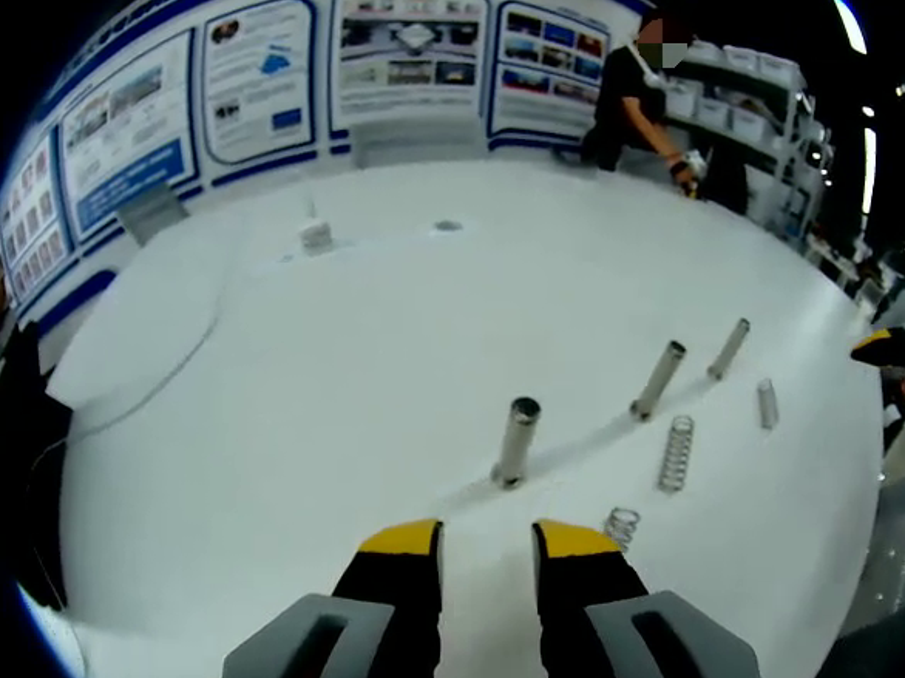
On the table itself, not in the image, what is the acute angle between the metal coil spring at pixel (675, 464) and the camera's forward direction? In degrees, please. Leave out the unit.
33
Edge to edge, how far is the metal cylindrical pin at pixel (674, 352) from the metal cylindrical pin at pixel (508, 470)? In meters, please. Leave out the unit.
0.088
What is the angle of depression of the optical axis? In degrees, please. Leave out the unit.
40
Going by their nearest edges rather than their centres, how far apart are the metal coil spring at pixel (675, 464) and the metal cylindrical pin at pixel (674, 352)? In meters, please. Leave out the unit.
0.016
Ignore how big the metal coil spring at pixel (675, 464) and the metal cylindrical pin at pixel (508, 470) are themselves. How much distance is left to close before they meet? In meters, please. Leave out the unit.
0.080
